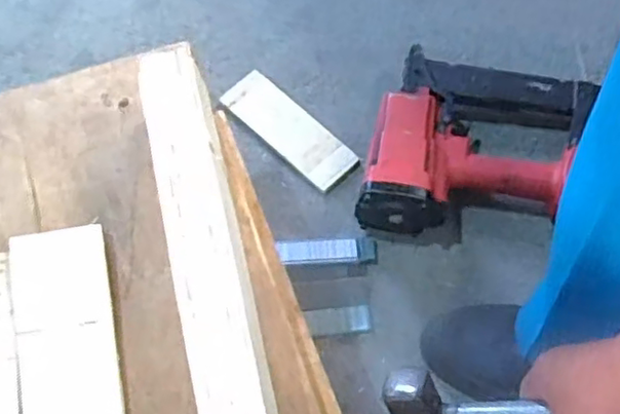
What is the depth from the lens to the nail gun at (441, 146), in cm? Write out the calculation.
Opposite edges: (372, 135), (566, 177)
Actual span parallel to the image plane ≈ 22.4 cm
Apparent span = √((566 − 372)² + (177 − 135)²) = 198 px
Focal length ≈ 660 px
Distance from the camera = focal length × actual span / apparent span = 660 × 22.4 / 198 = 74.7 cm
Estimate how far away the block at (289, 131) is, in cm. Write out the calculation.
Opposite edges: (235, 84), (344, 178)
Actual span parallel to the image plane ≈ 17.3 cm
Apparent span = √((344 − 235)² + (178 − 84)²) = 144 px
Distance from the camera = focal length × actual span / apparent span = 660 × 17.3 / 144 = 79.3 cm
